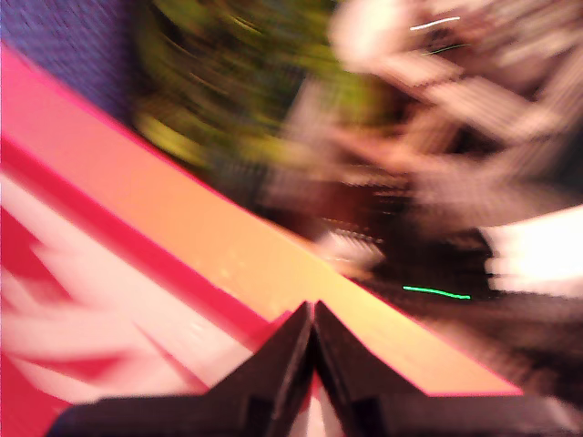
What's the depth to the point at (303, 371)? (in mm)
105 millimetres
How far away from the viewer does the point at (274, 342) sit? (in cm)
10.3 centimetres
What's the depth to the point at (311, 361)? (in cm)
11.9 centimetres
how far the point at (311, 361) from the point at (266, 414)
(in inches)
2.1 inches
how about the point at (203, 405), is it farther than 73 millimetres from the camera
no
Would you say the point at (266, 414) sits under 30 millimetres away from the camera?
no
